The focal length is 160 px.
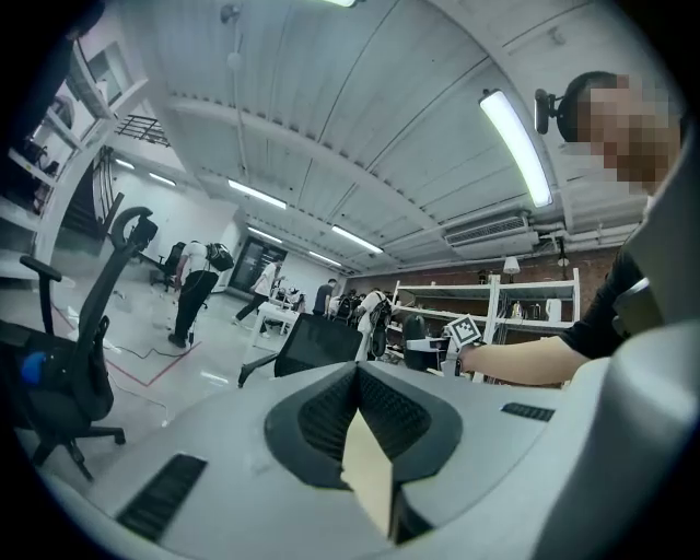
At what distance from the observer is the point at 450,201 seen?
202.1 centimetres

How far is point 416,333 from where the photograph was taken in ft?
1.343

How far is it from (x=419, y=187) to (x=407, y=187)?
169mm

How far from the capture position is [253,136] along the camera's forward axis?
1.725 metres

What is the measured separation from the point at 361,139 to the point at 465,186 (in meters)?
1.379

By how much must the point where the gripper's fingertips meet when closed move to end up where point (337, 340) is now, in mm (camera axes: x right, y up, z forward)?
(-105, -385, 978)

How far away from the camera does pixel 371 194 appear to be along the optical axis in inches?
96.94

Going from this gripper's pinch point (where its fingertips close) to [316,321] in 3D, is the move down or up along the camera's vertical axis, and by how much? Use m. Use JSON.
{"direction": "down", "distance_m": 0.263}

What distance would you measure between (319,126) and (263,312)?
228.0cm

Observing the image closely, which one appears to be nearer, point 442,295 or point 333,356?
point 333,356

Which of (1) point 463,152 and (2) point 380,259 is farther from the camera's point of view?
(2) point 380,259

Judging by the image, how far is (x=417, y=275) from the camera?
12.951 ft

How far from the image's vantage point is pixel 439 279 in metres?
3.318

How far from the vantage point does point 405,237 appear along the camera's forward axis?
3300mm

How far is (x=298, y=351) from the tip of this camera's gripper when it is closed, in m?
1.060

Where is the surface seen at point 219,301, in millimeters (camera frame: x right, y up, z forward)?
(-3663, -680, 3851)

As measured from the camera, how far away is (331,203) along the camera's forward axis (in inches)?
119.74

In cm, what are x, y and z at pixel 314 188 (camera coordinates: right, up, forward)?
(-66.3, 157.6, 271.3)

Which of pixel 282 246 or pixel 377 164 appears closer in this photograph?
pixel 377 164

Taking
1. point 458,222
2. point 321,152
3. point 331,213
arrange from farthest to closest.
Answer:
point 331,213 > point 458,222 > point 321,152

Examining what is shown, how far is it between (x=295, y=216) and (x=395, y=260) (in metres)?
2.910

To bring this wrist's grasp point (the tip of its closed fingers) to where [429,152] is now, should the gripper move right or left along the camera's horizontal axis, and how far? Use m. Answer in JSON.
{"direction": "right", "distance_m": 0.838}

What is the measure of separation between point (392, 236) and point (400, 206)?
133.8 cm

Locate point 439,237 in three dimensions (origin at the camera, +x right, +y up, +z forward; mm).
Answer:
(1519, 679, 2646)

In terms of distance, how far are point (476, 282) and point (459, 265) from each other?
0.542 metres

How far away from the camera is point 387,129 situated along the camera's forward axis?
1362mm

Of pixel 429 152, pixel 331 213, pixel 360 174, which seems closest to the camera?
pixel 429 152
